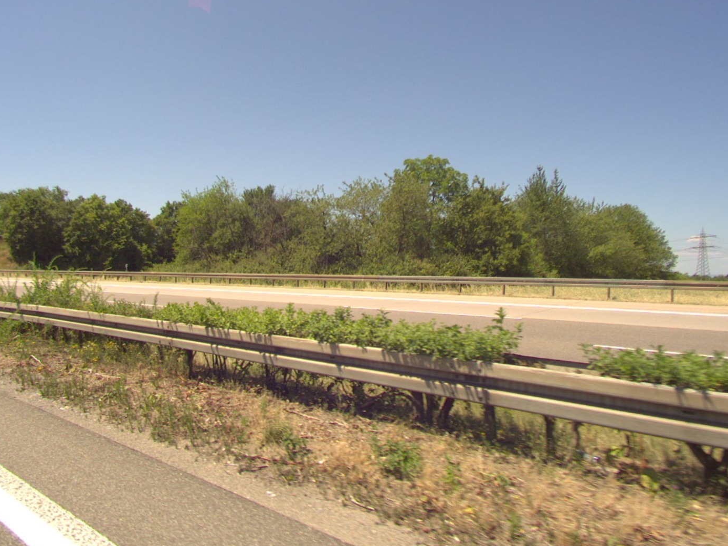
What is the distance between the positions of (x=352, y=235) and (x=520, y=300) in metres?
22.0

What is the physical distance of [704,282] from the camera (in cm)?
1876

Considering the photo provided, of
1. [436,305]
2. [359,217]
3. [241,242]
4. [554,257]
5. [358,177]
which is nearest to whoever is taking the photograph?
[436,305]

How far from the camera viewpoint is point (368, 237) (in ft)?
137

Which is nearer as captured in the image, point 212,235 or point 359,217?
point 359,217

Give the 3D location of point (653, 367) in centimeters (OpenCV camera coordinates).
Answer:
(172, 54, 333)

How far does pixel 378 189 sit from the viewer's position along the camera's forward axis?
4148cm

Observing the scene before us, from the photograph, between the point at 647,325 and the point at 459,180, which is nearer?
the point at 647,325

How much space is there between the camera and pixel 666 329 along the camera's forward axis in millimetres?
11980

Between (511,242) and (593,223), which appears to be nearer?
(511,242)

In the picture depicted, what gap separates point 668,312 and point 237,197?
1976 inches

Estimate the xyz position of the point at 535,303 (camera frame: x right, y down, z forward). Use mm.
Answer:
(5878, 1015, 18795)

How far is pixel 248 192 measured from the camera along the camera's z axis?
207 feet

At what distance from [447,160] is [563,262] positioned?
70.1ft

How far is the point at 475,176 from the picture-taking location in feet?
165

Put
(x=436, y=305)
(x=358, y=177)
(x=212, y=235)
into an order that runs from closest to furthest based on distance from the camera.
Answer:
(x=436, y=305)
(x=358, y=177)
(x=212, y=235)

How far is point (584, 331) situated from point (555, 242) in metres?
55.0

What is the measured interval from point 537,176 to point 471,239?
22.6 metres

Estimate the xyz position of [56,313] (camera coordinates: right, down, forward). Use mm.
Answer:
(-4912, 628, 7980)

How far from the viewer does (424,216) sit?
1657 inches

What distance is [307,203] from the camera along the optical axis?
42.9 meters

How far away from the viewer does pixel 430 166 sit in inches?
1952

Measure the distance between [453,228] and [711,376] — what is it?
151 ft
